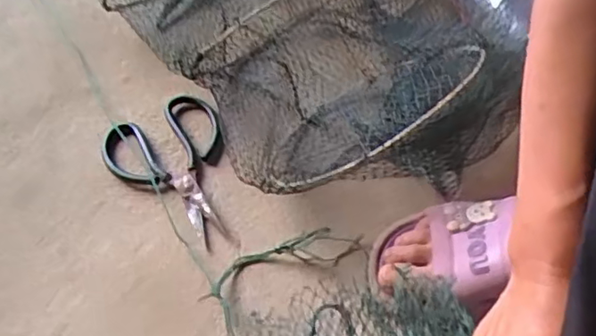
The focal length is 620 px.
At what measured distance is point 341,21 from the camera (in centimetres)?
60.6

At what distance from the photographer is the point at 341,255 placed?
0.557m

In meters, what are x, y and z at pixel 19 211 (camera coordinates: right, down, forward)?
(-0.274, 0.042, 0.606)

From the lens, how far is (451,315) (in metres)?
0.460

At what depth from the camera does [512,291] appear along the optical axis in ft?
1.212

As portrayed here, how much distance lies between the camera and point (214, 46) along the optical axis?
0.536 m

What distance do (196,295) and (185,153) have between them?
0.150 meters

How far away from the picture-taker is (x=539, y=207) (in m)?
0.355

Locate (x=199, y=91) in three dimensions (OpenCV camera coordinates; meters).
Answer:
(-0.104, -0.081, 0.652)

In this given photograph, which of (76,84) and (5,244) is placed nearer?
(5,244)

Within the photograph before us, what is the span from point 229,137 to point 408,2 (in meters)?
0.301

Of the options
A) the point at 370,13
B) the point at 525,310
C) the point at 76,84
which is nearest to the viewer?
the point at 525,310

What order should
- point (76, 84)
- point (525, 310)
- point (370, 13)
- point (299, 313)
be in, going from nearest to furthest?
point (525, 310)
point (299, 313)
point (370, 13)
point (76, 84)

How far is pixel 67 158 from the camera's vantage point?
640 mm

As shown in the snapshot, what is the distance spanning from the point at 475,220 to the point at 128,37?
1.431ft

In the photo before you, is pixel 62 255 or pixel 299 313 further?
pixel 62 255

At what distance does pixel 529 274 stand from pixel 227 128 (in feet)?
1.008

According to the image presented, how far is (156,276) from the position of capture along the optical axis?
1.829ft

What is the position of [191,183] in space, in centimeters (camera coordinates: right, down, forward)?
(-10.3, 1.5, 59.7)

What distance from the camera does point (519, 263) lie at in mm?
369

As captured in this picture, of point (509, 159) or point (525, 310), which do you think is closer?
point (525, 310)

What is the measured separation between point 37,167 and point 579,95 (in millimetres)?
517

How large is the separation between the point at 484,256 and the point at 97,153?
39.7 cm
